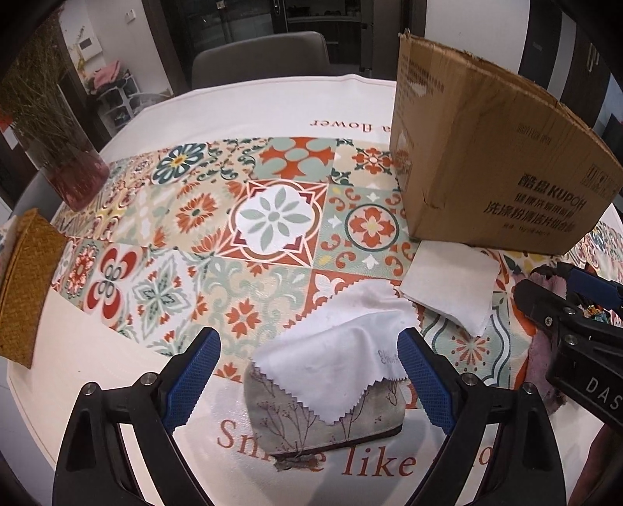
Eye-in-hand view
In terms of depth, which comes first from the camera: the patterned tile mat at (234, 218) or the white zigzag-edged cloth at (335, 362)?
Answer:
white zigzag-edged cloth
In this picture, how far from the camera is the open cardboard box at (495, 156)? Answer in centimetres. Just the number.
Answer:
10.2
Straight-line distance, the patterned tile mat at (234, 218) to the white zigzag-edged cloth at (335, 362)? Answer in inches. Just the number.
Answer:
6.5
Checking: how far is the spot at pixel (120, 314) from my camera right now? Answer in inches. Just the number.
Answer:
7.4
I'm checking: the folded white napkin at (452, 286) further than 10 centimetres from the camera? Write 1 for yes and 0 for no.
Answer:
1
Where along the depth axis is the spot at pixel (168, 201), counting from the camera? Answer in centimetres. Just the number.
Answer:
25.6
